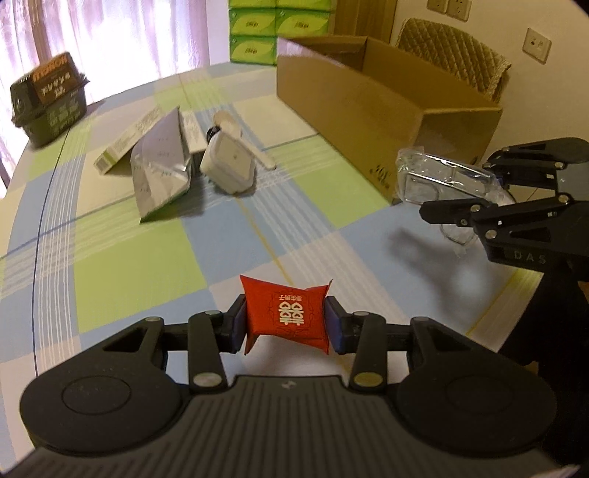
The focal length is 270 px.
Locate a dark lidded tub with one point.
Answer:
[50,97]

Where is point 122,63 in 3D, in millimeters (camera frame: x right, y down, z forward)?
(-868, -899, 1029)

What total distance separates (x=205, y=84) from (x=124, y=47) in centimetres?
100.5

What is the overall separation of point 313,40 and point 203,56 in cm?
114.0

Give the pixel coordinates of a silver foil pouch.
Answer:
(160, 166)

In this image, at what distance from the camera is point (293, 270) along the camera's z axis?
0.257m

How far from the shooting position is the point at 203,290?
240 millimetres

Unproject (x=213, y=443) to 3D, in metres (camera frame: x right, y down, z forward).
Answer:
(-0.014, 0.040, 0.040)

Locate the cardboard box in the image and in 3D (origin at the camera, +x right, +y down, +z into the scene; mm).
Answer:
[387, 110], at (104, -133, 258)

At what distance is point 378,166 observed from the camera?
1.013ft

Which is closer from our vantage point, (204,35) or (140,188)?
(140,188)

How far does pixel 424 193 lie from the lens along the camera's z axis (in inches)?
7.01

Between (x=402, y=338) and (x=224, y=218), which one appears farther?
(x=224, y=218)

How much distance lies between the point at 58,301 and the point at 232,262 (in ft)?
0.681

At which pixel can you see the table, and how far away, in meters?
(129, 279), 0.241 meters

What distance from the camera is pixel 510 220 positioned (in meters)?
0.120

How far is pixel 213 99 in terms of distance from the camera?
483 millimetres

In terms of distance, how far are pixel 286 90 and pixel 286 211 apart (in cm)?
27.2

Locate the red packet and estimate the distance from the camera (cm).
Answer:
[287,316], 13.6 cm

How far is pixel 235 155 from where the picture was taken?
30.6 centimetres

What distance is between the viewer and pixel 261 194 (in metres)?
0.321

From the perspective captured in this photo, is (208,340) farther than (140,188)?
No
